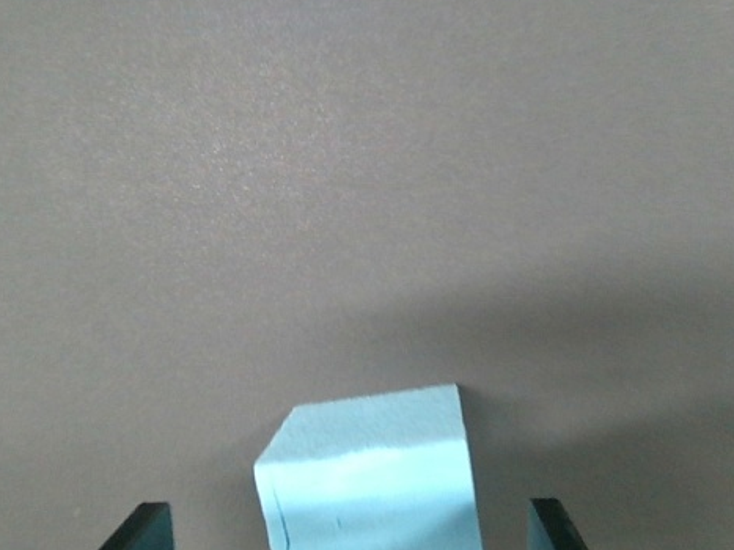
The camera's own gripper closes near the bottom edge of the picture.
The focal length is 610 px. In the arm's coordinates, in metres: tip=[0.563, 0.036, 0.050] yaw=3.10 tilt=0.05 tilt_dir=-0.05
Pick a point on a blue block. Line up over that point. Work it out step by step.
Blue block: at (379, 531)
Where the gripper would land: (353, 540)
Error right in the image ≈ 0.008 m
Error up in the image ≈ 0.007 m
Image right, in the arm's axes = (cos(yaw), sin(yaw)) = (cos(3.10), sin(3.10)) = (-0.999, 0.042)
Image up, in the arm's axes = (-sin(yaw), cos(yaw)) = (-0.042, -0.999)
Move = error right × image right + error up × image up = 0.008 × (-0.999, 0.042) + 0.007 × (-0.042, -0.999) = (-0.008, -0.007) m
Target = tip + move = (0.563, 0.036) + (-0.008, -0.007) = (0.555, 0.029) m
Distance to move = √((-0.008)² + (-0.007)²) = 0.011 m
Lined up before the move (within 0.02 m)? 0.011 < 0.02, so yes
